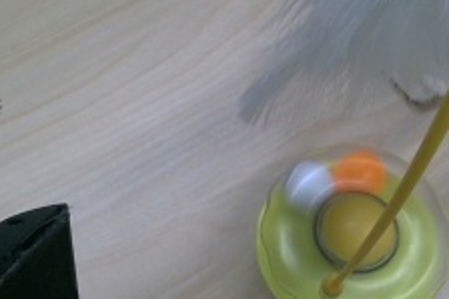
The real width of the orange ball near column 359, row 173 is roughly 0.026 m.
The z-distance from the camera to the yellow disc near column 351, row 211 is 0.196 m.
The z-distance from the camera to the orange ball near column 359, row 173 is 0.204 m.
